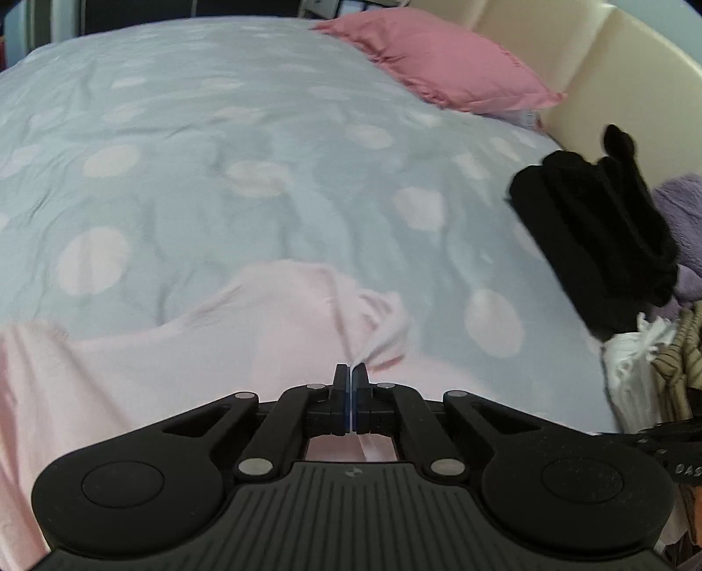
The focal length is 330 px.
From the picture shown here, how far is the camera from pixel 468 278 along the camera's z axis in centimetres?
29.7

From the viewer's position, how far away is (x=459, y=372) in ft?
0.772

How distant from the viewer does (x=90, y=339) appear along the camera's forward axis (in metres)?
0.163

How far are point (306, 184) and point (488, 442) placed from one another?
290 mm

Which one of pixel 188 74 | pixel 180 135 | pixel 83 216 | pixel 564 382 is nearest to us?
pixel 83 216

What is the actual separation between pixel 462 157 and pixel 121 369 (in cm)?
48.9

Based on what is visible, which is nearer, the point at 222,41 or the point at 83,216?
the point at 83,216

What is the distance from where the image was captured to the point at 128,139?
0.280 meters

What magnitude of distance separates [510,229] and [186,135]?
0.406 m

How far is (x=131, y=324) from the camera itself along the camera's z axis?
181mm

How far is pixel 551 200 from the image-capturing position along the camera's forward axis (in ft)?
1.141

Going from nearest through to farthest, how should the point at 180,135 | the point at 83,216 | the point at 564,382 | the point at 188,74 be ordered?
the point at 83,216 → the point at 564,382 → the point at 180,135 → the point at 188,74

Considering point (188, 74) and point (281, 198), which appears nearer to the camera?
point (281, 198)

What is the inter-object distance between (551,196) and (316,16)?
1462 mm

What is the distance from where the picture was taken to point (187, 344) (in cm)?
18.7

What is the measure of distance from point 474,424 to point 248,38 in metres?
0.893

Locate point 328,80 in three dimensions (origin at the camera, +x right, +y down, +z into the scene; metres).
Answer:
(-0.050, -0.383, 0.500)

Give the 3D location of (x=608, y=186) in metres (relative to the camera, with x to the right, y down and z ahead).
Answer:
(0.280, -0.118, 0.268)

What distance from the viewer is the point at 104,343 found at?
0.544 ft

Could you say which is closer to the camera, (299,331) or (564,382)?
(299,331)

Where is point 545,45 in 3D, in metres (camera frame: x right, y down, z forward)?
(0.554, -0.725, 0.627)

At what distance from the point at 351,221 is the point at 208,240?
0.420ft

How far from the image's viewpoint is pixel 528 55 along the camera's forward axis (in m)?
0.690
